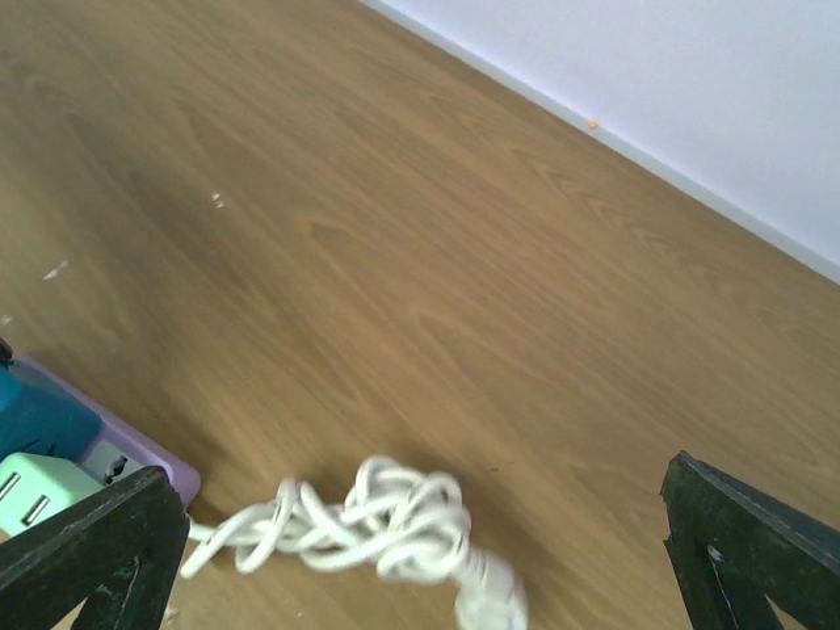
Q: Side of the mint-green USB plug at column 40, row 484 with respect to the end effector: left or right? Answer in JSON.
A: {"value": "left"}
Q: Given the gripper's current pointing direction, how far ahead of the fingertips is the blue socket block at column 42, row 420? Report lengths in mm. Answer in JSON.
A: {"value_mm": 113}
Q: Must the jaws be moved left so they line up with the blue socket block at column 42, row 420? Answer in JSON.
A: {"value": true}
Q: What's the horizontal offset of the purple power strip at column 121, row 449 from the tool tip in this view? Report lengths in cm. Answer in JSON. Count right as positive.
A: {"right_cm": -15}
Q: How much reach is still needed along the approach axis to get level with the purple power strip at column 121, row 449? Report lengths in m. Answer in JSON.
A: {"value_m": 0.13}
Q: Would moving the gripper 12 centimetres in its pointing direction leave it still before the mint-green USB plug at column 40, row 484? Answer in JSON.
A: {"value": false}
